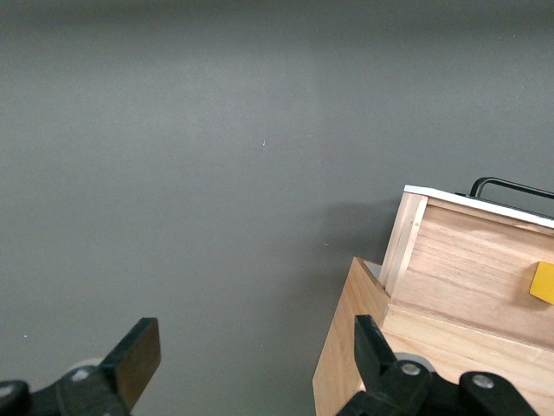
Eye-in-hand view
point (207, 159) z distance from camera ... 0.573 meters
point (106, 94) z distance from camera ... 0.559 meters
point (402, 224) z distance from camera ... 0.439 meters
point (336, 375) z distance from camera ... 0.502 meters
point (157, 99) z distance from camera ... 0.559 meters
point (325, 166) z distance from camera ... 0.571 meters
